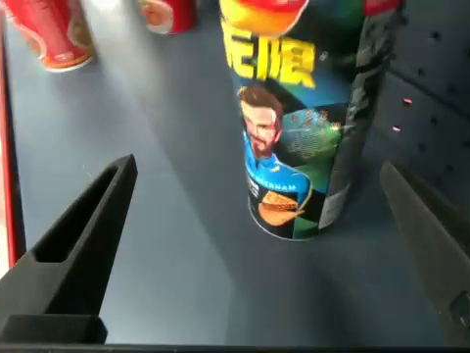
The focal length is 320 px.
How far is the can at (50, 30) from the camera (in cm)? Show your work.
Physical size ≈ 6.7 cm
Opposite edges: (25, 39), (84, 20)
Size in the image = √((84 - 25)² + (39 - 20)²) = 62 px
Distance = focal length · physical size / size in the image = 320 · 6.7 / 62 = 34.6 cm
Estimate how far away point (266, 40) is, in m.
0.118
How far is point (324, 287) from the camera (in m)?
0.200
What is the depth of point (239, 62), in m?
0.131
